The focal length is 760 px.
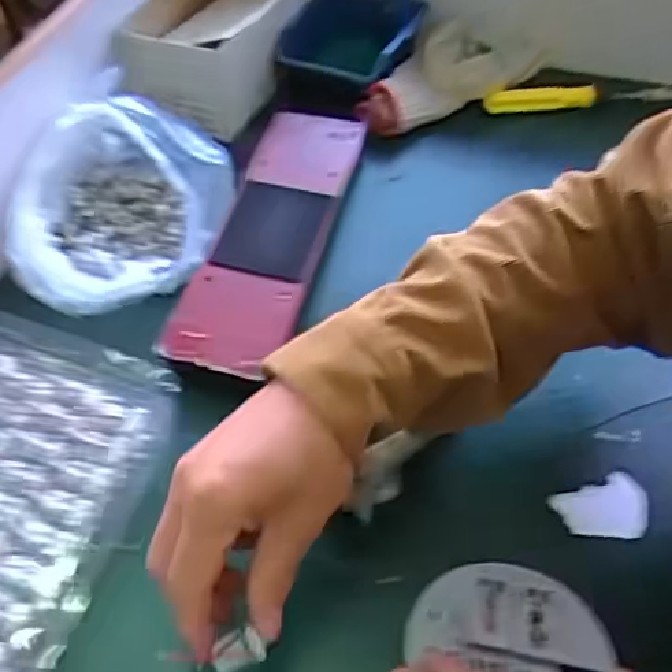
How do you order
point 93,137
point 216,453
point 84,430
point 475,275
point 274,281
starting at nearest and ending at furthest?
point 216,453
point 475,275
point 84,430
point 274,281
point 93,137

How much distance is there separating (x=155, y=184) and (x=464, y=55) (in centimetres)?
32.9

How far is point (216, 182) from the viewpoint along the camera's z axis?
24.75 inches

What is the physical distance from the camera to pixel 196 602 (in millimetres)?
363

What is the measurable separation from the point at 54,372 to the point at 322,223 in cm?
25.2

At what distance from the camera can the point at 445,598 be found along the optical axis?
42.7 centimetres

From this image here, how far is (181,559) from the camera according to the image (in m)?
0.36

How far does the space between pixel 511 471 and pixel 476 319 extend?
150mm

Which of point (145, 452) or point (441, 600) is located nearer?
point (441, 600)

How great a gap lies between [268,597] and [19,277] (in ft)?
1.04

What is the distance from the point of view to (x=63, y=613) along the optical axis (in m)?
0.42

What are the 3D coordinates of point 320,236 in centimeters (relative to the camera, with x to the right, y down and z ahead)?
(-1.4, -8.2, 62.7)

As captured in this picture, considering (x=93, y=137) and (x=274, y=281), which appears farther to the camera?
(x=93, y=137)

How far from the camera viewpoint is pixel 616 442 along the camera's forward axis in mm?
522

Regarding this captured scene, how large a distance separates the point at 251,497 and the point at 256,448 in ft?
0.08

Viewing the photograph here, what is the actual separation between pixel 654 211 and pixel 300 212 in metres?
0.29

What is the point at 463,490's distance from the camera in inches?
19.84

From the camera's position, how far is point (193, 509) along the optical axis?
357mm

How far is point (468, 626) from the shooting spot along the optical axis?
0.42 meters

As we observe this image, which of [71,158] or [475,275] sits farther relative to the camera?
[71,158]

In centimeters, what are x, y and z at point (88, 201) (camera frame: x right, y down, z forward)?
(-21.6, -11.7, 64.0)

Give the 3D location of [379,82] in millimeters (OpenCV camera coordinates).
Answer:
(38, -229, 698)

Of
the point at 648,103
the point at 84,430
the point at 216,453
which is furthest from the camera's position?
the point at 648,103
